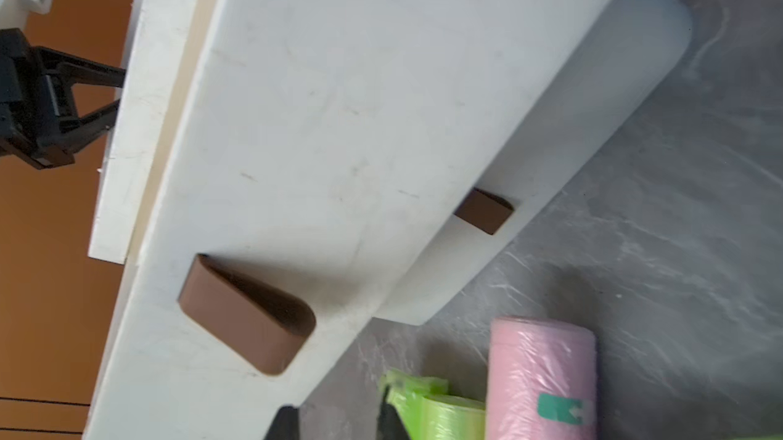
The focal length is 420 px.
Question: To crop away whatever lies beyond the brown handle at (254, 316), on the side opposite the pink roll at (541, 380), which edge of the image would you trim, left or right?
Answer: Left.

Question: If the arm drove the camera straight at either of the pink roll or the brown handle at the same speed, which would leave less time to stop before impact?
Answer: The brown handle.

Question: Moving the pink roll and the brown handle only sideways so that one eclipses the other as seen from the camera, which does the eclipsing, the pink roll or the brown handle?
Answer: The brown handle.

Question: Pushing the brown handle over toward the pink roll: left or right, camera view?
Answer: Right.

